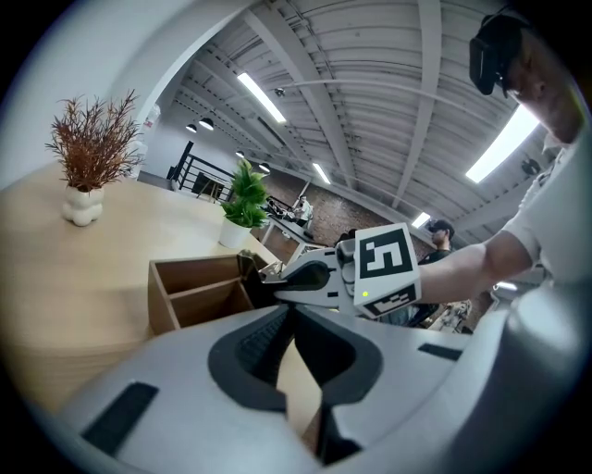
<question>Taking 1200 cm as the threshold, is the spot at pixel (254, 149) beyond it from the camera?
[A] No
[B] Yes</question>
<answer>A</answer>
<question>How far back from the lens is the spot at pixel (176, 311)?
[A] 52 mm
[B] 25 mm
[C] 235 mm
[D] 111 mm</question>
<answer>D</answer>
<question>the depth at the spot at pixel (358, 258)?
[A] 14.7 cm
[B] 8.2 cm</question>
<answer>A</answer>
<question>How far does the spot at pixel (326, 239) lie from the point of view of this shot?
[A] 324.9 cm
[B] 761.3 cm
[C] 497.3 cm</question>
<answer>C</answer>
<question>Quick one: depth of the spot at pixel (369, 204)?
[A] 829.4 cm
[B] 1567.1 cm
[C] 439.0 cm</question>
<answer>C</answer>
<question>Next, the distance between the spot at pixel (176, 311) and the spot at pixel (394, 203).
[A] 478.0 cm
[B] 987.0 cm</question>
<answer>A</answer>
